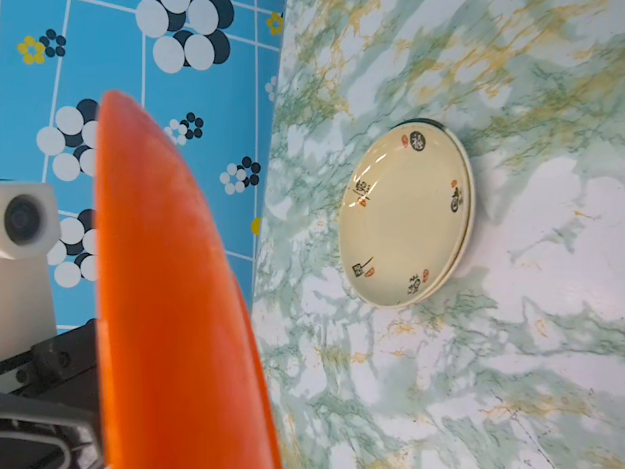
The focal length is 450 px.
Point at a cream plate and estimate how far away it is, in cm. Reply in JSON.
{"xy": [405, 209], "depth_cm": 40.0}
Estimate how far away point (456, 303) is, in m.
0.352
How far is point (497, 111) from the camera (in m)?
0.331
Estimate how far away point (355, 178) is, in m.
0.443
